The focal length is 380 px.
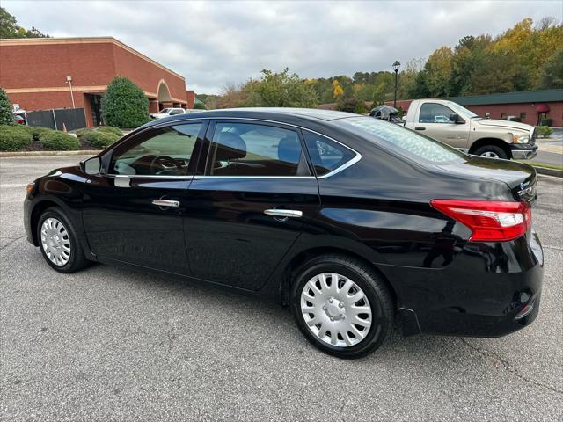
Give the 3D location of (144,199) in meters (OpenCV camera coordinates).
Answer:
(-1.13, -0.10, 3.15)

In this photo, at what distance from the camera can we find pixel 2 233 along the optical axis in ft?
17.2

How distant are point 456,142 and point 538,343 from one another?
740 centimetres

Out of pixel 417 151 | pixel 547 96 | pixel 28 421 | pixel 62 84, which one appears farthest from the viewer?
pixel 547 96

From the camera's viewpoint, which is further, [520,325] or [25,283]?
[25,283]

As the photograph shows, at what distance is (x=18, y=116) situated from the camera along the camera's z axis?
80.2 ft

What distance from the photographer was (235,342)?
2770 millimetres

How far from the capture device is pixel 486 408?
2146 millimetres

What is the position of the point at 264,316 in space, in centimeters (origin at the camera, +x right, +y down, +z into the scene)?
(-14, 86, 314)

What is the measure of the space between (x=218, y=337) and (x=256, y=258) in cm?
66

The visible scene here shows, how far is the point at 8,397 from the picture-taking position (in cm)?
222

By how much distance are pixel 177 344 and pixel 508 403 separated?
2.13 meters

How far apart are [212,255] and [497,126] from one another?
8432 millimetres

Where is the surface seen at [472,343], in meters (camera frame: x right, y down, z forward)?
(1.38, 0.96, 2.76)

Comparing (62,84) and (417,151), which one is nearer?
(417,151)

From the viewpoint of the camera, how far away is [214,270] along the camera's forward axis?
117 inches

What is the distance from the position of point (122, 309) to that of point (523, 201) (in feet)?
10.1

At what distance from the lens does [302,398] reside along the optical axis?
7.33 feet

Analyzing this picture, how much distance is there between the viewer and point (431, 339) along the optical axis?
110 inches

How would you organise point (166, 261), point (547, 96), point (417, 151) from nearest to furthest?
point (417, 151)
point (166, 261)
point (547, 96)

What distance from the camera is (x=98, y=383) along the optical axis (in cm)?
234

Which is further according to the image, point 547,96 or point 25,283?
point 547,96

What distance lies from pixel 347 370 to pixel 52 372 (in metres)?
1.89
